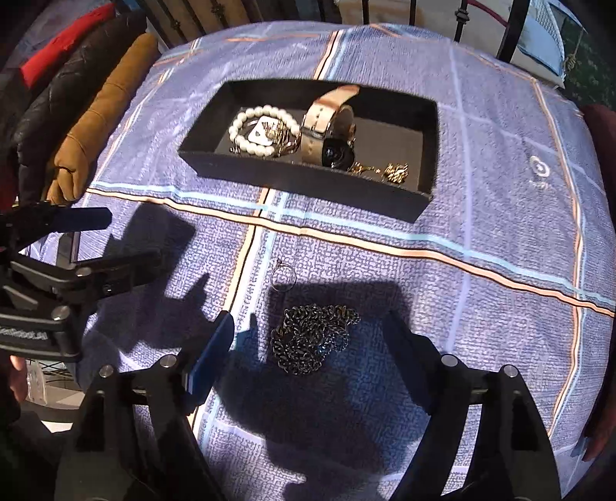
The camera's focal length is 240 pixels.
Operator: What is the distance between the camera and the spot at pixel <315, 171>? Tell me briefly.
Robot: Along the camera's viewing axis, the spot at pixel <315, 171> is 14.3 cm out.
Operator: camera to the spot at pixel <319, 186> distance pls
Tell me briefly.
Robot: The range from the camera to the spot at pixel <319, 186> is 16.0 cm.
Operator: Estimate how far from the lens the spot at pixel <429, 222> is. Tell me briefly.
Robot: The spot at pixel <429, 222> sits 15.8 cm from the camera.
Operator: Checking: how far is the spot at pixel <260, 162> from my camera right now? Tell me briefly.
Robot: The spot at pixel <260, 162> appears at a camera distance of 15.1 cm.
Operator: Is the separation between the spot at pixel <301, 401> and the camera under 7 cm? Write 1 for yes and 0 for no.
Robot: 0
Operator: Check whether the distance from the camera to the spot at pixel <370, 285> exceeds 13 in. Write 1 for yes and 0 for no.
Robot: 0
